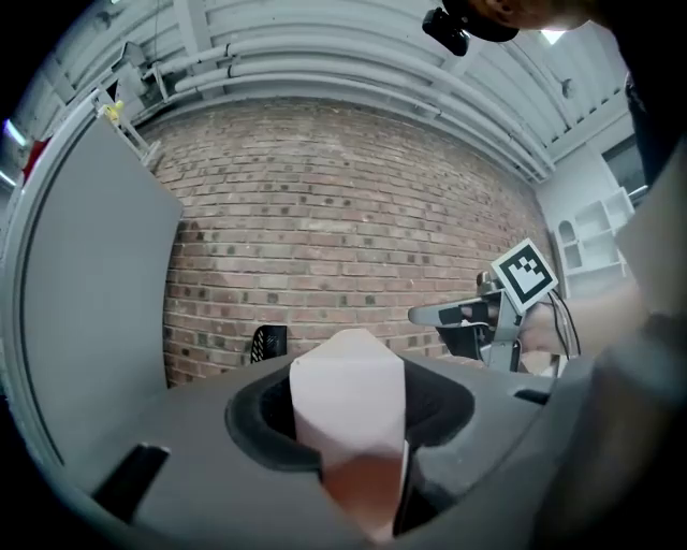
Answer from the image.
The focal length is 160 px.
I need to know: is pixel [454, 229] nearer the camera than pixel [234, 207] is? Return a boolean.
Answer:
false
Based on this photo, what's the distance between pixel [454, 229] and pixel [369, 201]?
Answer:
49.4cm
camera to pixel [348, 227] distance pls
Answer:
65.3cm
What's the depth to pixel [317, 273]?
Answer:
59.5cm
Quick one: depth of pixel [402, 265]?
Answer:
66.4cm
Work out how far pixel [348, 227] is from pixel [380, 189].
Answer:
27.2cm
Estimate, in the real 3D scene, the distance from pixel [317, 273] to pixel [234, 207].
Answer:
45.7cm
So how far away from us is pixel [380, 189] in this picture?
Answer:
72.2cm
